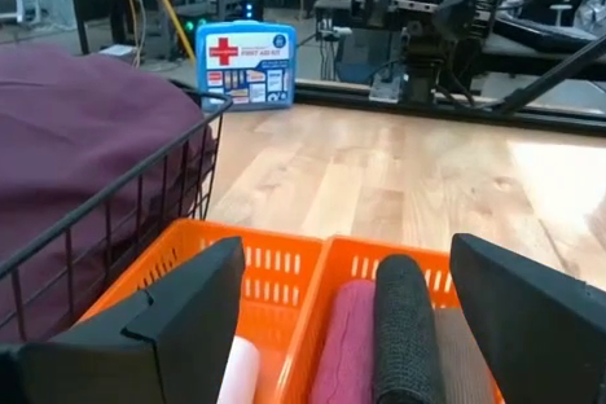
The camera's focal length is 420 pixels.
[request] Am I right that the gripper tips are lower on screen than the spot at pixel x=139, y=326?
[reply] No.
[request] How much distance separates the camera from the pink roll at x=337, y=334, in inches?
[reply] The pink roll at x=337, y=334 sits about 9.3 in away.
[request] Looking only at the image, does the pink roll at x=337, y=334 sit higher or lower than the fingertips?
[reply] The pink roll at x=337, y=334 is lower in the image.
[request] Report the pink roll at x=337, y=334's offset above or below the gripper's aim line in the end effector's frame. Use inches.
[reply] Around 4.4 in down, I think.
